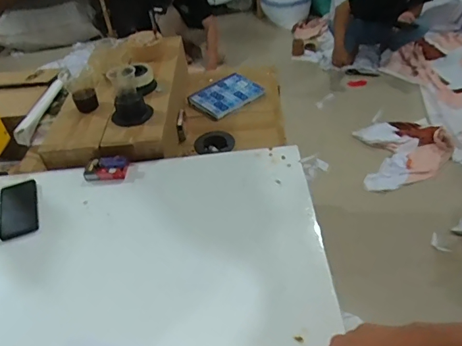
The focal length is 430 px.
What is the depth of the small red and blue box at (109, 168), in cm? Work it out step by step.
Endpoints: (84, 170), (128, 167)
True size ≈ 10.2 cm
Size in the image = √((128 - 84)² + (170 - 167)²) = 44 px
Distance = focal length · true size / size in the image = 430 · 10.2 / 44 = 99.7 cm
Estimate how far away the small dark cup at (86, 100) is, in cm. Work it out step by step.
Endpoints: (82, 89), (89, 113)
True size ≈ 6.8 cm
Size in the image = √((89 - 82)² + (113 - 89)²) = 25 px
Distance = focal length · true size / size in the image = 430 · 6.8 / 25 = 117.0 cm
